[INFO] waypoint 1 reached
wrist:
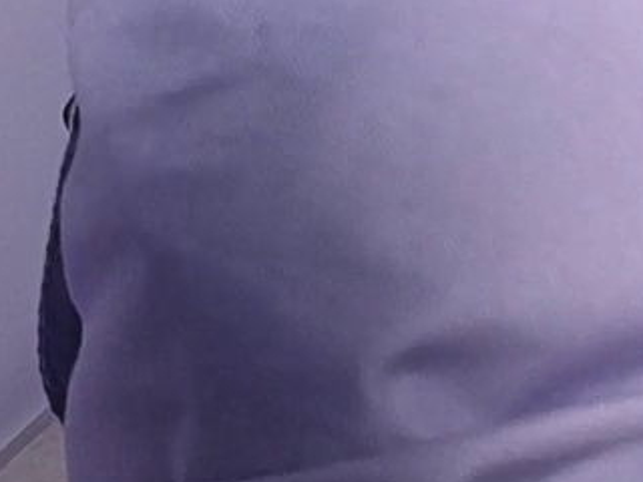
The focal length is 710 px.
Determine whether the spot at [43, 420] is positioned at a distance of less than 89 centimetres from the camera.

Yes

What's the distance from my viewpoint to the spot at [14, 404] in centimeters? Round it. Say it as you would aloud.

Fifty-six centimetres

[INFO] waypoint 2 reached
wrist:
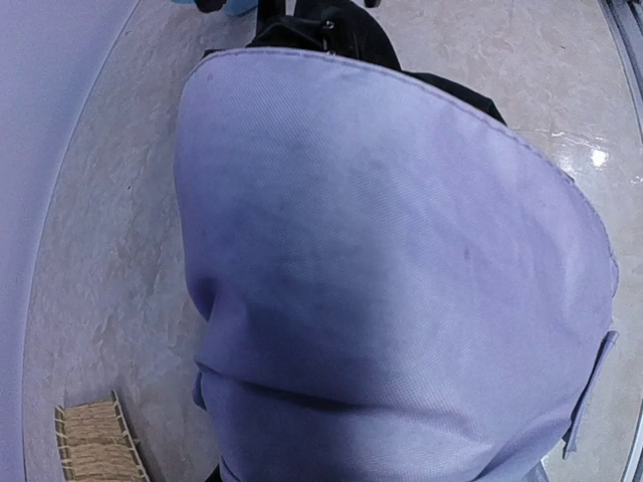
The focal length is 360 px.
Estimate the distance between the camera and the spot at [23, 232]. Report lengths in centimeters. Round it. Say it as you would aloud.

Forty-one centimetres

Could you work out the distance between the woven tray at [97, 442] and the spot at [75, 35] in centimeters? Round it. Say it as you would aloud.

Sixty-one centimetres

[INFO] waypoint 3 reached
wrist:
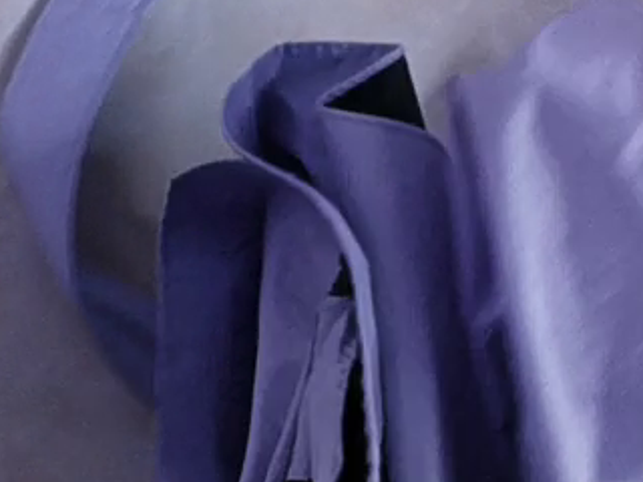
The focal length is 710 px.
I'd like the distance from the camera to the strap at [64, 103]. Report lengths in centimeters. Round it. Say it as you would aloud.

Nineteen centimetres

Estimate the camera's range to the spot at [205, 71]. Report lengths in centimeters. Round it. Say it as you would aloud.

Twenty-one centimetres

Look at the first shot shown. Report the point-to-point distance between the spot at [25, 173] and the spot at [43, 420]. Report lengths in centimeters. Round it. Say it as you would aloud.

Twenty-one centimetres

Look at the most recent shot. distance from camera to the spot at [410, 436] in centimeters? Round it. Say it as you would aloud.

Ten centimetres

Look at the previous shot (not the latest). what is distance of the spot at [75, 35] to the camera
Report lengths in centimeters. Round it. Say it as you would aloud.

Forty-three centimetres

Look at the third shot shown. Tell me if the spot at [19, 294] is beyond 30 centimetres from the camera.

No

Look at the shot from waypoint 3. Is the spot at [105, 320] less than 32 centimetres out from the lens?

Yes

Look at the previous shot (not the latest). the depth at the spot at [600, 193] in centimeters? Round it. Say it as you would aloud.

Twenty centimetres

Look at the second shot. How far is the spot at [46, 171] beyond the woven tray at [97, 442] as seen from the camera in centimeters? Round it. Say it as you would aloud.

Sixteen centimetres

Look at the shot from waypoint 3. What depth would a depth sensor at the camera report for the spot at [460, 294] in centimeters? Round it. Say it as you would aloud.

Eleven centimetres

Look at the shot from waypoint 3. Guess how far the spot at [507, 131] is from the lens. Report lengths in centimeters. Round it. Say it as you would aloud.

Ten centimetres

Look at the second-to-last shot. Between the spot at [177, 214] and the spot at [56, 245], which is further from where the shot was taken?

The spot at [56, 245]

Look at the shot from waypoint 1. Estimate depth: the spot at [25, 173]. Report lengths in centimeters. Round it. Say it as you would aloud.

Fifty centimetres

